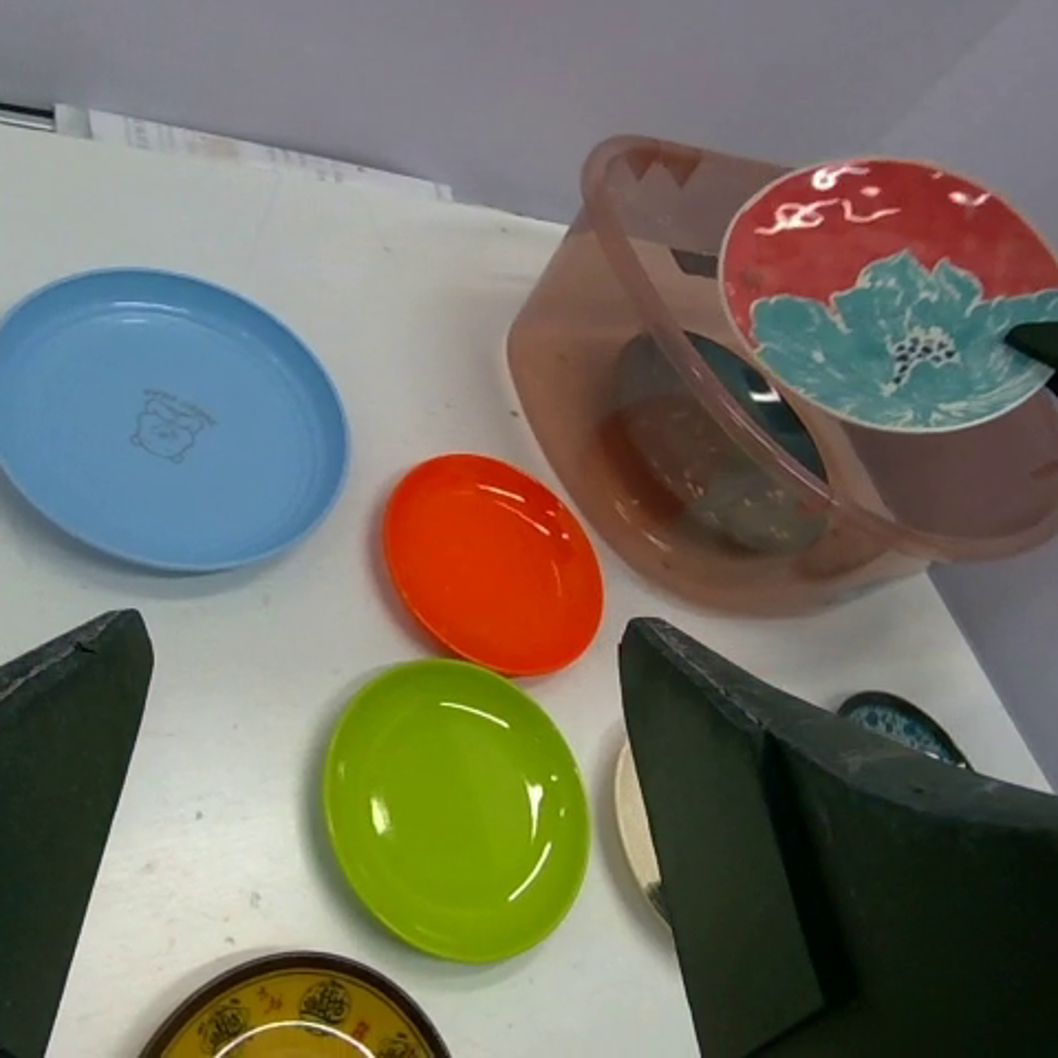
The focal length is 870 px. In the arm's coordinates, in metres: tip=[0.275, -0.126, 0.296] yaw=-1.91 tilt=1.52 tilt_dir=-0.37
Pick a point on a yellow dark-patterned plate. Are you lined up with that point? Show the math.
Yellow dark-patterned plate: at (298, 1003)
Where the gripper would land if lowered vertically: (104, 933)
Error right in the picture ≈ 0.085 m
Error up in the picture ≈ -0.021 m
Picture right, in the arm's axes = (cos(yaw), sin(yaw)) = (cos(-1.91), sin(-1.91)) = (-0.333, -0.943)
Picture up, in the arm's axes = (-sin(yaw), cos(yaw)) = (0.943, -0.333)
Move = error right × picture right + error up × picture up = 0.085 × (-0.333, -0.943) + (-0.021) × (0.943, -0.333) = (-0.048, -0.073) m
New position = tip + move = (0.275, -0.126) + (-0.048, -0.073) = (0.227, -0.199) m
Length of the move = √((-0.048)² + (-0.073)²) = 0.087 m
Lined up (within 0.02 m)? 0.087 ≥ 0.02, so no
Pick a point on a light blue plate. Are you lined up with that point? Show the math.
Light blue plate: at (155, 413)
Where the gripper would land if lowered vertically: (104, 933)
Error right in the picture ≈ -0.029 m (measured in the arm's xy plane; from this camera angle, the point appears right of the landing spot)
Error up in the picture ≈ 0.266 m
Picture right, in the arm's axes = (cos(yaw), sin(yaw)) = (cos(-1.91), sin(-1.91)) = (-0.333, -0.943)
Picture up, in the arm's axes = (-sin(yaw), cos(yaw)) = (0.943, -0.333)
Move = error right × picture right + error up × picture up = -0.029 × (-0.333, -0.943) + 0.266 × (0.943, -0.333) = (0.260, -0.061) m
New position = tip + move = (0.275, -0.126) + (0.260, -0.061) = (0.535, -0.187) m
Length of the move = √(0.260² + (-0.061)²) = 0.267 m
Lined up (within 0.02 m)? 0.267 ≥ 0.02, so no
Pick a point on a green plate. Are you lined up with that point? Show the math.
Green plate: at (455, 792)
Where the gripper would land if lowered vertically: (104, 933)
Error right in the picture ≈ 0.159 m
Error up in the picture ≈ 0.082 m
Picture right, in the arm's axes = (cos(yaw), sin(yaw)) = (cos(-1.91), sin(-1.91)) = (-0.333, -0.943)
Picture up, in the arm's axes = (-sin(yaw), cos(yaw)) = (0.943, -0.333)
Move = error right × picture right + error up × picture up = 0.159 × (-0.333, -0.943) + 0.082 × (0.943, -0.333) = (0.024, -0.177) m
New position = tip + move = (0.275, -0.126) + (0.024, -0.177) = (0.299, -0.303) m
Length of the move = √(0.024² + (-0.177)²) = 0.179 m
Lined up (within 0.02 m)? 0.179 ≥ 0.02, so no
